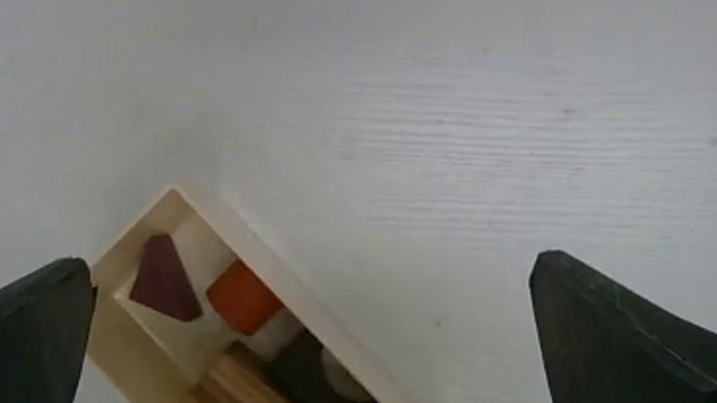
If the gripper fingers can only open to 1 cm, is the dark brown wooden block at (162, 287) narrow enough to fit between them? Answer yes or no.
No.
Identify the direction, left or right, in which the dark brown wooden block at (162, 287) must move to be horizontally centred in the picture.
Right.
